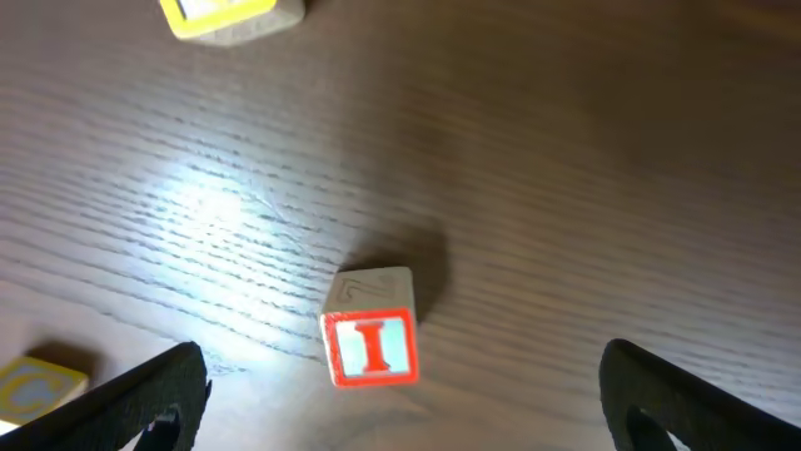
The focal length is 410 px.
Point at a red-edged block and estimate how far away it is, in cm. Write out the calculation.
Location: (368, 337)
Endpoints: (326, 351), (415, 344)
Span in pixels = √((415 - 326)² + (351 - 344)²) = 89 px
Actual span ≈ 3.0 cm
Distance from the camera = focal length × actual span / span in pixels = 410 × 3.0 / 89 = 13.8 cm
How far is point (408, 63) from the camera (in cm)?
13.3
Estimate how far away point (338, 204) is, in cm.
15.0
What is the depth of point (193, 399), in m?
0.09
